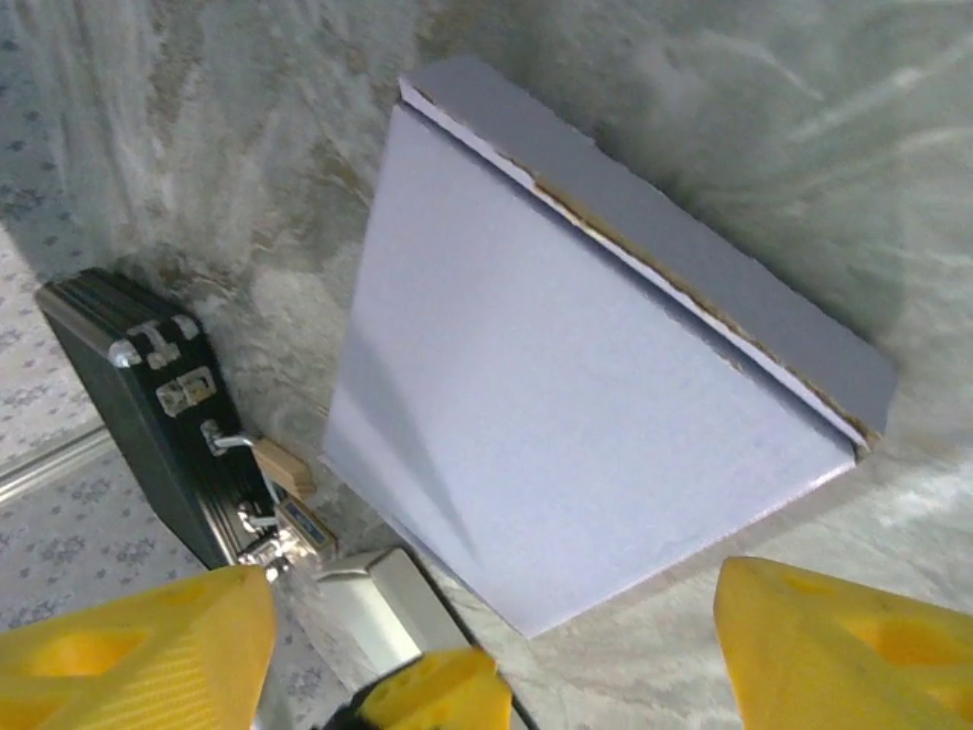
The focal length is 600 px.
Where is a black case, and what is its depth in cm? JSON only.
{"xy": [143, 358], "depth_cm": 43.1}
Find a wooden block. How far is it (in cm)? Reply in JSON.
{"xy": [285, 470], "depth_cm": 45.3}
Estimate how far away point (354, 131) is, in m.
0.232
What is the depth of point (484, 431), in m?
0.195
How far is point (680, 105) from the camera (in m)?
0.146
